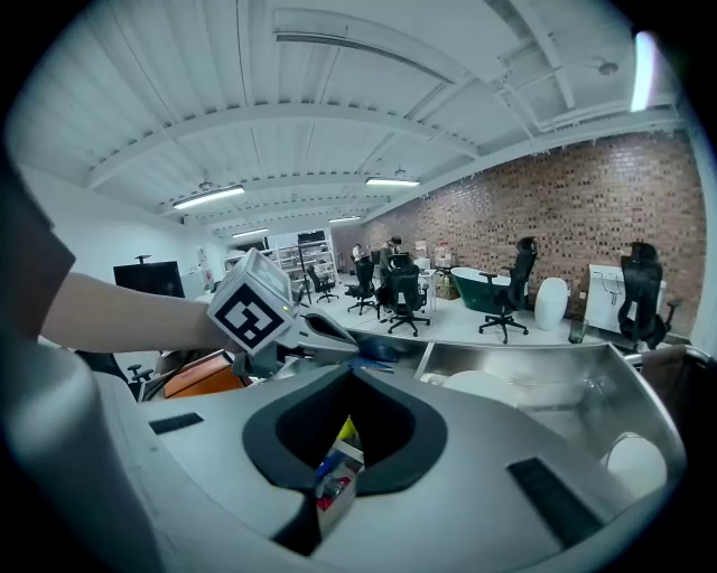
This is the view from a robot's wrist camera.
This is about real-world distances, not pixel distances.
how far apart the point at (484, 254) and the point at (352, 190)
A rough figure will do. Reply in plain English.

~3.3 meters

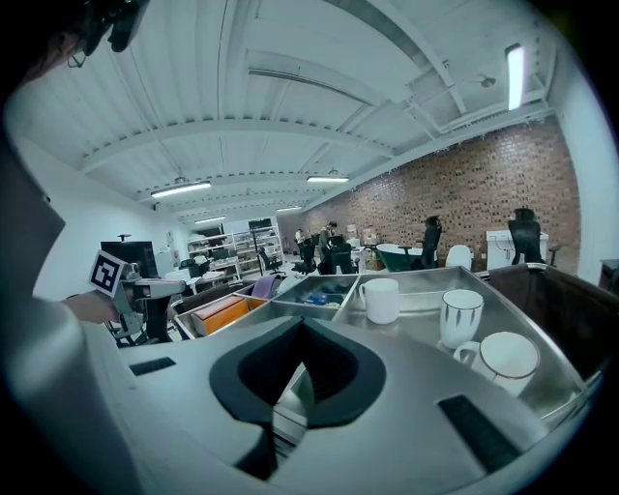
how far apart the point at (201, 198) and the point at (382, 124)
A rough figure will do. Reply in plain English.

~4.8 meters

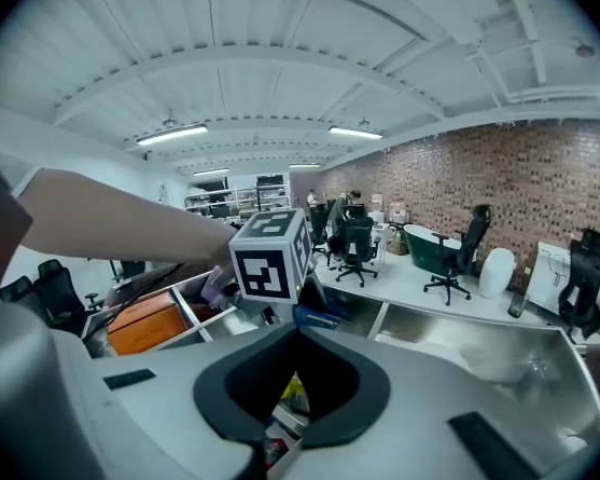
how far apart the point at (446, 295) and the point at (182, 125)
A rough figure will do. Reply in plain English.

~5.0 meters

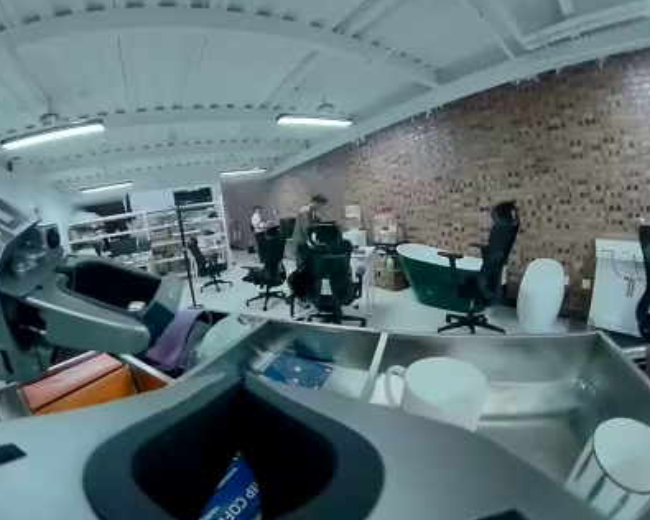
how far apart the point at (222, 158) and the point at (412, 148)
A rough figure will do. Reply in plain English.

~3.3 meters

